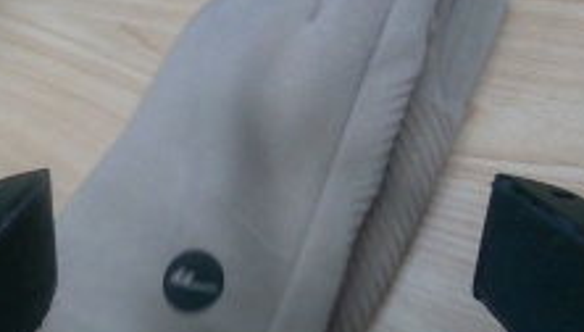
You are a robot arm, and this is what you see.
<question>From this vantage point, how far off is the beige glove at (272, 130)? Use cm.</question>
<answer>In this image, the depth of the beige glove at (272, 130) is roughly 16 cm.</answer>
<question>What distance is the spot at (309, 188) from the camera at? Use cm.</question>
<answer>The spot at (309, 188) lies at roughly 15 cm from the camera.</answer>
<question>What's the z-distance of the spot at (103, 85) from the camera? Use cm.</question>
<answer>The range from the camera to the spot at (103, 85) is 21 cm.</answer>
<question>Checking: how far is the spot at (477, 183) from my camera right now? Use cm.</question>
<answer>The distance from the camera to the spot at (477, 183) is 17 cm.</answer>
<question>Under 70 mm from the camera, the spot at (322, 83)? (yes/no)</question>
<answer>no</answer>
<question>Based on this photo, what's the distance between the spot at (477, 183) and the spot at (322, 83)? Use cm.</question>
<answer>From the spot at (477, 183) to the spot at (322, 83) it is 5 cm.</answer>
